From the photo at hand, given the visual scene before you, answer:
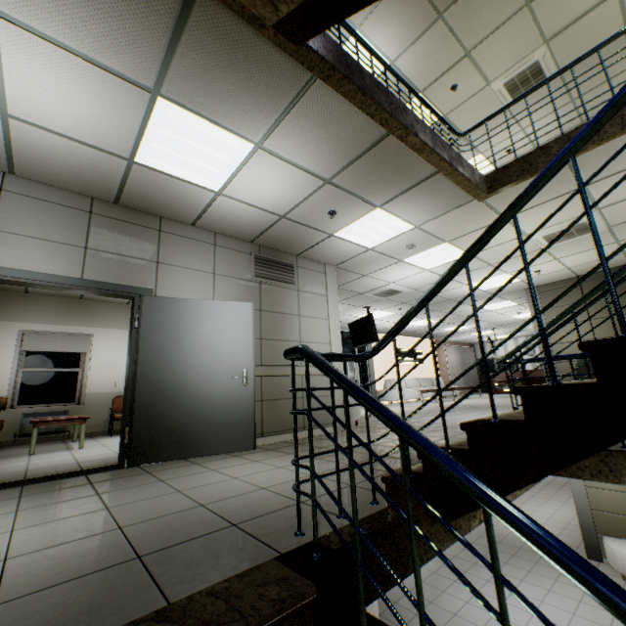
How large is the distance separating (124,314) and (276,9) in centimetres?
827

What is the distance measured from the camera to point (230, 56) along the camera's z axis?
2430mm

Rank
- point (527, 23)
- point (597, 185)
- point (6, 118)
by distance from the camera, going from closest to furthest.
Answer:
point (6, 118) < point (597, 185) < point (527, 23)

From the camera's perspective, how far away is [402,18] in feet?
17.5

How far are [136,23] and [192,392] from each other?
355cm

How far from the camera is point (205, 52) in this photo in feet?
7.85

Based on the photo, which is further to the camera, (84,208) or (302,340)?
(302,340)

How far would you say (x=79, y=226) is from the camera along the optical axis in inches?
152

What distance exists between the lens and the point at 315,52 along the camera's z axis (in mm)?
2354

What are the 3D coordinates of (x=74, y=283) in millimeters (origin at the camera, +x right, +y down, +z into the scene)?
(-2794, -350, 3672)

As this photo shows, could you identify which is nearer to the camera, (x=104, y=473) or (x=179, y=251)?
(x=104, y=473)

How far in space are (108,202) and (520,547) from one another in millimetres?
11796

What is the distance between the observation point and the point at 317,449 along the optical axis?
4.07 m

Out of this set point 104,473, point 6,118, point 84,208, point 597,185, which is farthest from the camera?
point 597,185

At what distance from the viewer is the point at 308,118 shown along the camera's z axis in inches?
119

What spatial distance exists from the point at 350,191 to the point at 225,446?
12.2ft

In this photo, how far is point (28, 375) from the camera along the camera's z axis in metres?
7.03

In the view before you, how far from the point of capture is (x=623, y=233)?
589 cm

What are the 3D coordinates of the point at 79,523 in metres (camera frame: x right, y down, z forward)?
(-1.49, 1.34, 2.00)

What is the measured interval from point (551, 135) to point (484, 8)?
4363 mm

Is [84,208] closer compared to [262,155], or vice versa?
[262,155]

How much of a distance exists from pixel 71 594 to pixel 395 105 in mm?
4019

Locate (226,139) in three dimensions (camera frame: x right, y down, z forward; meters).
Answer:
(-0.89, -1.78, 3.21)
